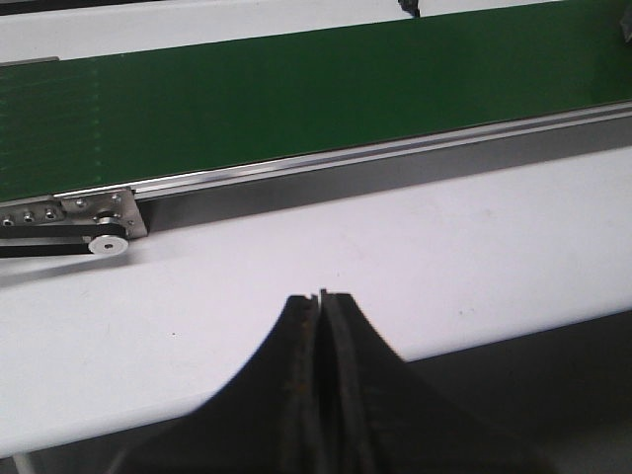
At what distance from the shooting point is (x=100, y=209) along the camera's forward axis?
371mm

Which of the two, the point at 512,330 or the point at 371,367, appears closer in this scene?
the point at 371,367

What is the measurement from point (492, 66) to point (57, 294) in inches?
16.61

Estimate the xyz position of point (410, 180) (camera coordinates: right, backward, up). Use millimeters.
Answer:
(89, -463, 33)

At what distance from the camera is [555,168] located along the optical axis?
0.478 meters

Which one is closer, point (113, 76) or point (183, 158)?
point (183, 158)

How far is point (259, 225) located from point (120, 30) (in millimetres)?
309

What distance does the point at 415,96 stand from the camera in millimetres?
426

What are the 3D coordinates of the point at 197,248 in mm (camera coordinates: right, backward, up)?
(-101, -412, -28)

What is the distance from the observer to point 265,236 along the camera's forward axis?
16.60 inches

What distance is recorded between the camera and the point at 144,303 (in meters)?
0.383

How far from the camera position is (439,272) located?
0.410 meters

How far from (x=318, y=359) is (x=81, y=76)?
402mm

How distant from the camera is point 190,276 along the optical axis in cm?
39.8

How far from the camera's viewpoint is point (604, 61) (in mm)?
459

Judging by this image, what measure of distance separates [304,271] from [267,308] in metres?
0.045

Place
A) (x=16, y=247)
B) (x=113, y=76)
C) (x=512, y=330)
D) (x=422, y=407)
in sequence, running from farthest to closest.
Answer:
(x=113, y=76)
(x=512, y=330)
(x=16, y=247)
(x=422, y=407)

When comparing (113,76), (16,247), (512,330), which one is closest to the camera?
(16,247)

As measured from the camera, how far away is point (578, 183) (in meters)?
0.469

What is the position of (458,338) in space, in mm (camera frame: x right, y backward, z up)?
(111, -379, -96)

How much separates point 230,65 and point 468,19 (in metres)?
0.242

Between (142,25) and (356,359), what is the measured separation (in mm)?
578

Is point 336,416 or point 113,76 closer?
point 336,416
